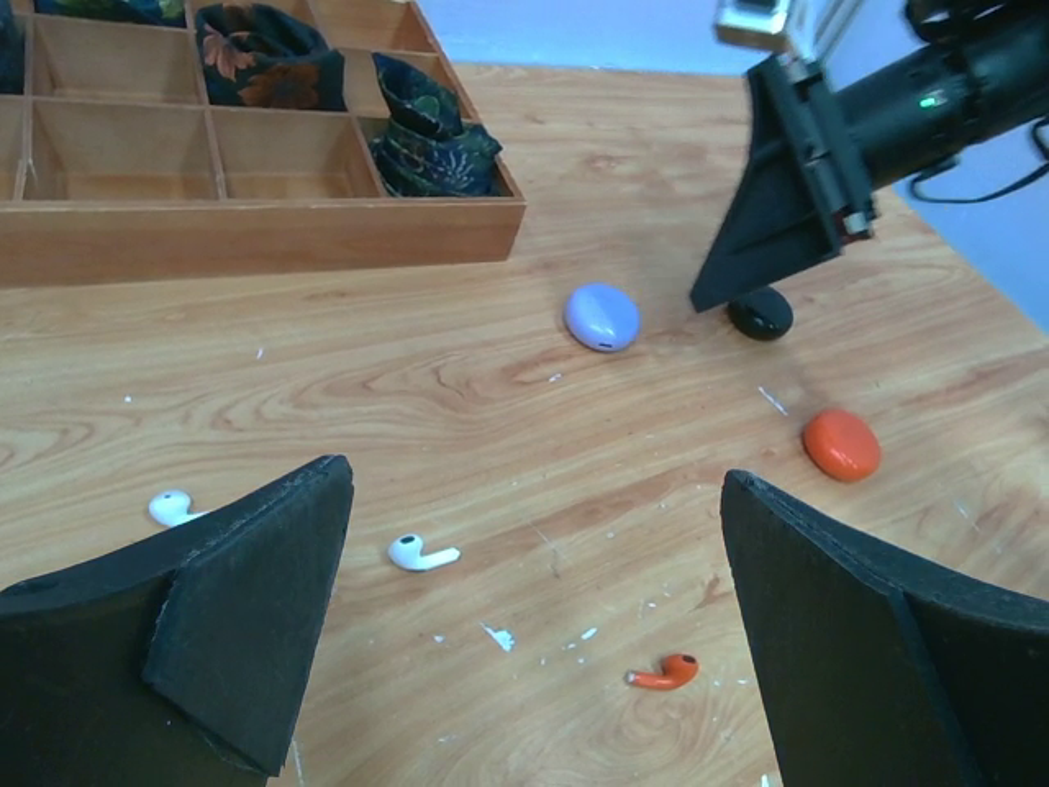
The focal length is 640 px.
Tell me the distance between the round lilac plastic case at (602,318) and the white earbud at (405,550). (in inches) 7.6in
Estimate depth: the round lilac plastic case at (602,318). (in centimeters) 40.2cm
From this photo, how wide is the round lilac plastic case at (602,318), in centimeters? 4.9cm
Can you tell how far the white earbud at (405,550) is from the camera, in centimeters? 28.4cm
